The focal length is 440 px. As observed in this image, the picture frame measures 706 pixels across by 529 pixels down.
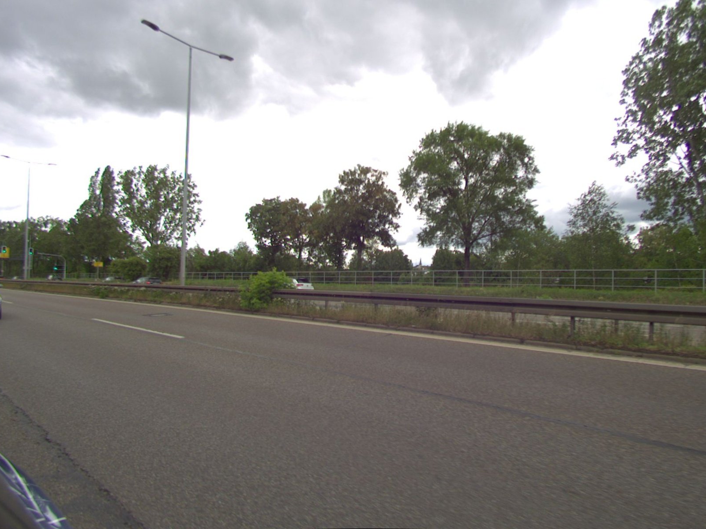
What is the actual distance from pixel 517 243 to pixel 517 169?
6.39 metres

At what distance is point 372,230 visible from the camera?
4207cm

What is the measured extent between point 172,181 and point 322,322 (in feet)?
246

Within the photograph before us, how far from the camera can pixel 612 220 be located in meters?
31.5

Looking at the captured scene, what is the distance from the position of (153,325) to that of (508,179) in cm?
2810

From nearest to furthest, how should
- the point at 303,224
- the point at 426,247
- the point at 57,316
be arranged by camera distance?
the point at 57,316
the point at 426,247
the point at 303,224

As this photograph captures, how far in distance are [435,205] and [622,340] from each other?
92.7 ft

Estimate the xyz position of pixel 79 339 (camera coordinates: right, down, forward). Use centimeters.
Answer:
(-589, 157, 973)

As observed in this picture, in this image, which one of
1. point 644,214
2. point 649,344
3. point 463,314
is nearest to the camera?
point 649,344

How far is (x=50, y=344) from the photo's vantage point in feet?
29.8

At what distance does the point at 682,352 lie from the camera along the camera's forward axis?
259 inches

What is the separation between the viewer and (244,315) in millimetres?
14260

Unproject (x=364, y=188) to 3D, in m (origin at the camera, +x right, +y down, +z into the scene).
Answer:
(1.07, -6.99, 41.26)

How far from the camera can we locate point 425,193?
3676 cm

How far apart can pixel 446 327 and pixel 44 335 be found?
30.3ft

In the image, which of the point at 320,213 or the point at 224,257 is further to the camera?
the point at 224,257

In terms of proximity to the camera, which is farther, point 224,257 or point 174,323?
point 224,257

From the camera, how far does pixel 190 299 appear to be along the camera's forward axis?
712 inches

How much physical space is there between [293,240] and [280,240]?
395cm

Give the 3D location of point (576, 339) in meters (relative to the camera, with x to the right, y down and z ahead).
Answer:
(4.05, 1.32, 7.79)

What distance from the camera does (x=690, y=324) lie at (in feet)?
24.8

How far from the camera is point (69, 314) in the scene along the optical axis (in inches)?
604

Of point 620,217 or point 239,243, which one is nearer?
point 620,217
